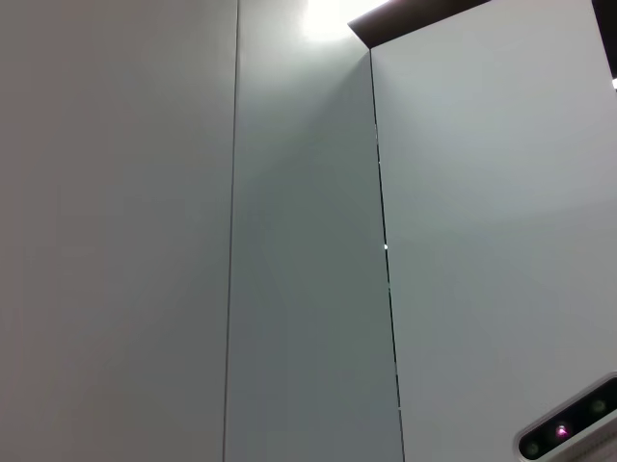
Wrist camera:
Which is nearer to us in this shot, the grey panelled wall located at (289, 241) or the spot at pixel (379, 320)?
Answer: the grey panelled wall located at (289, 241)
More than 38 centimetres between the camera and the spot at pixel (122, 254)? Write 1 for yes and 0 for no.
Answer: 1
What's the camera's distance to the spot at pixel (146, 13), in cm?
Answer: 66.7 centimetres
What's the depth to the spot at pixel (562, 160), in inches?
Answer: 36.7 inches
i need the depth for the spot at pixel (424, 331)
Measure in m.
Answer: 0.973 metres
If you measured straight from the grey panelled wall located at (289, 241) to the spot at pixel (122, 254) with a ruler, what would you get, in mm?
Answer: 294 millimetres
